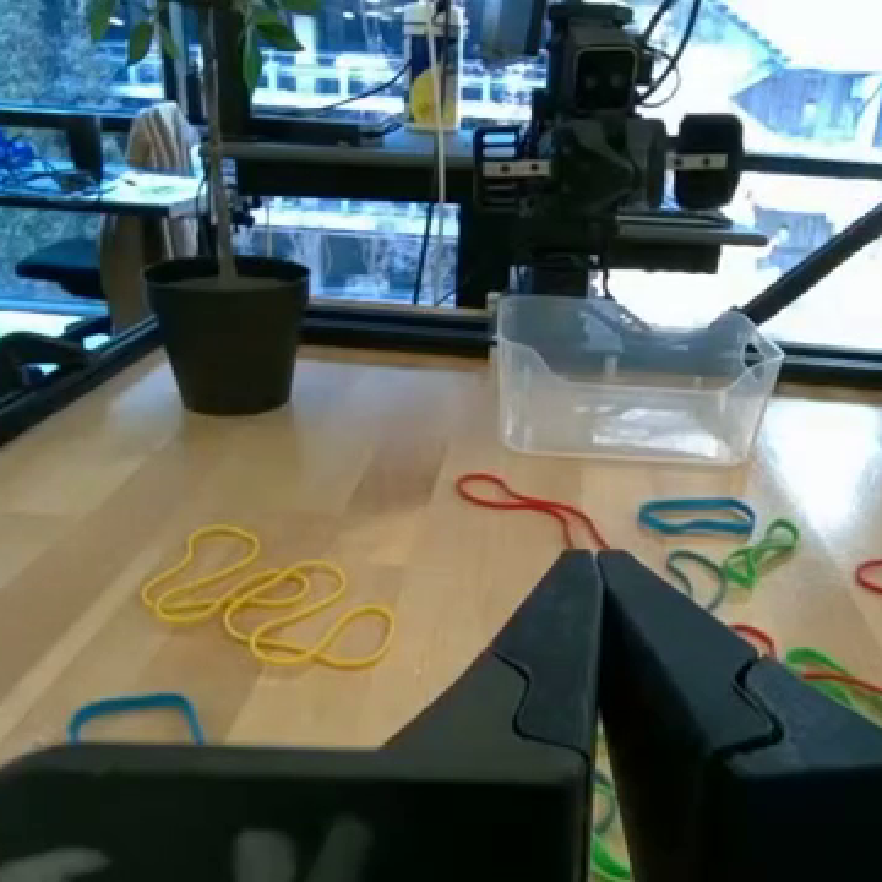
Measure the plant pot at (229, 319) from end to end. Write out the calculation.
True size ≈ 9.3 cm
Opposite edges: (162, 335), (297, 335)
Size in the image = 297 - 162 = 135 px
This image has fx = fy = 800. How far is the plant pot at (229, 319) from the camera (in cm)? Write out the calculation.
Distance from the camera = focal length * true size / size in the image = 800 * 9.3 / 135 = 55.1 cm
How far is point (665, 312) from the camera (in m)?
0.706
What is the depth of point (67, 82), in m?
3.026
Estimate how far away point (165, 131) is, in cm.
247.7
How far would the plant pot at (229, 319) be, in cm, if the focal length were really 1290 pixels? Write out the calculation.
Distance from the camera = focal length * true size / size in the image = 1290 * 9.3 / 135 = 88.9 cm
